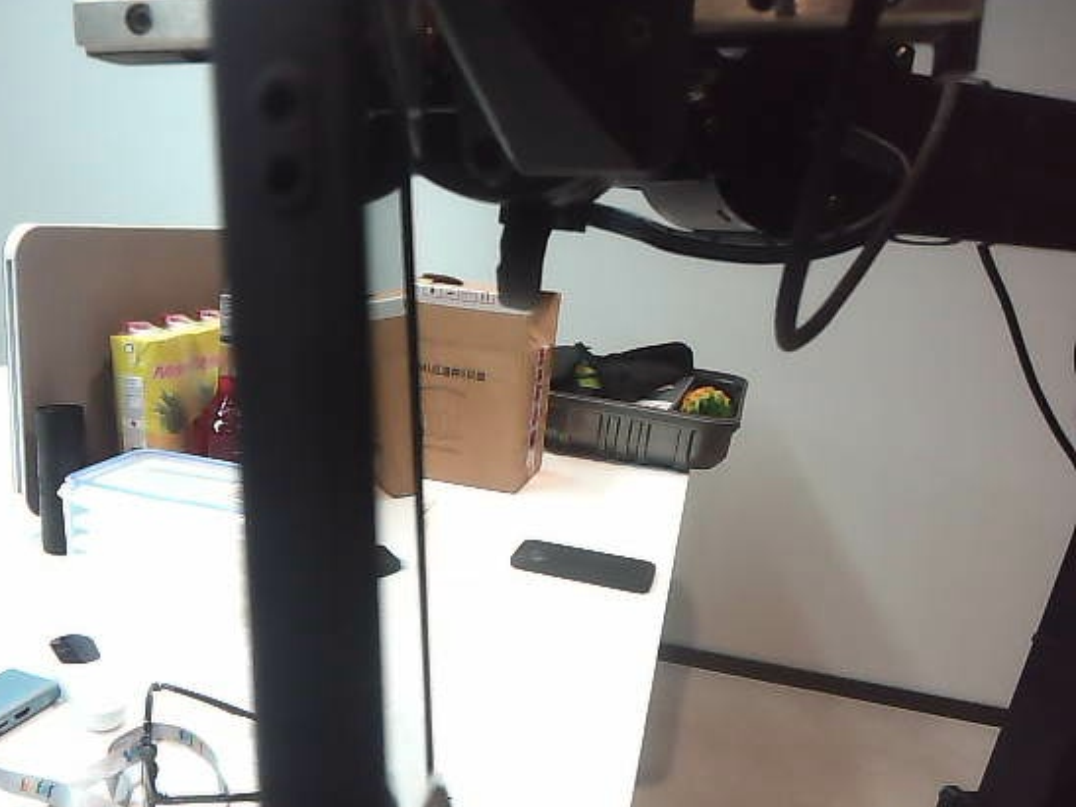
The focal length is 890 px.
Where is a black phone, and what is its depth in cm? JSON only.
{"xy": [611, 570], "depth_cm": 105.3}
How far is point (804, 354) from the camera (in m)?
2.105
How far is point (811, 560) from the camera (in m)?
2.241
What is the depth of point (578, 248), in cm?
217.2
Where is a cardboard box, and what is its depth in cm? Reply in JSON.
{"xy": [484, 348], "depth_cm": 128.5}
